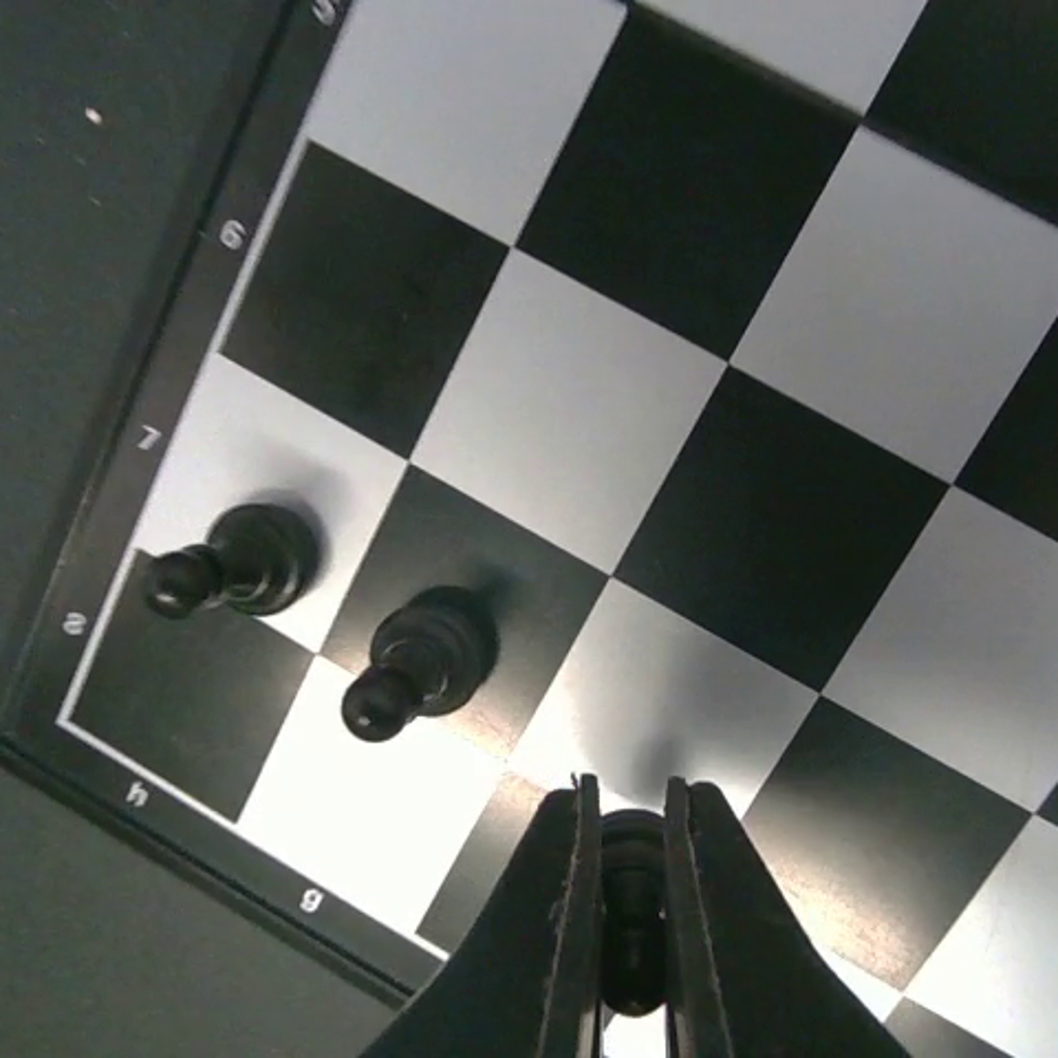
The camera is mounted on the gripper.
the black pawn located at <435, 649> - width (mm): 15
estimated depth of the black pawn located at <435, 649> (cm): 11
